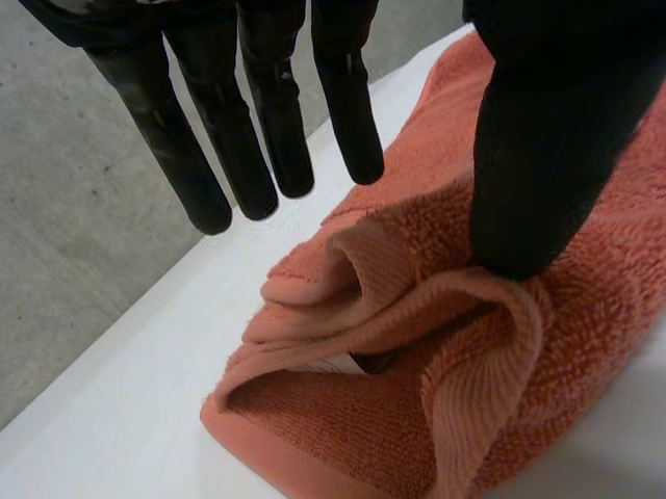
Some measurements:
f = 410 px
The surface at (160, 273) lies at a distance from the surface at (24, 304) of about 172 mm.
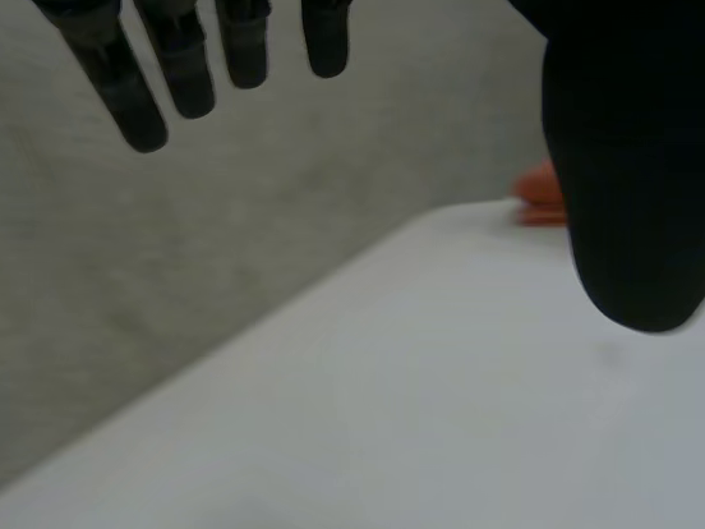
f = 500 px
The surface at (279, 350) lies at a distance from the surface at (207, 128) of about 340 mm.
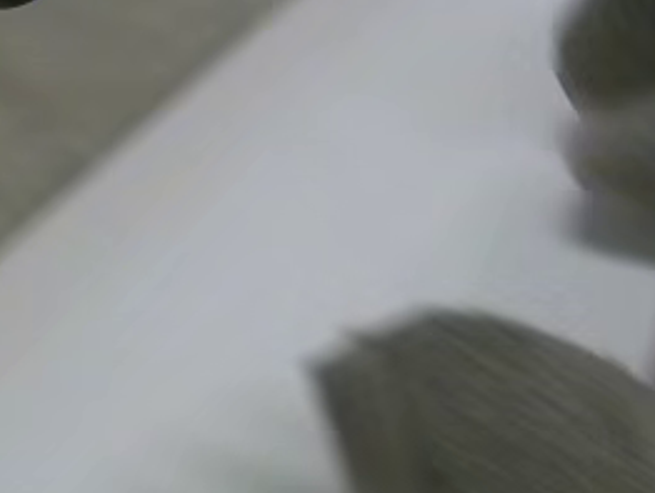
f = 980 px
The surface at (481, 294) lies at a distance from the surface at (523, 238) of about 26 mm.
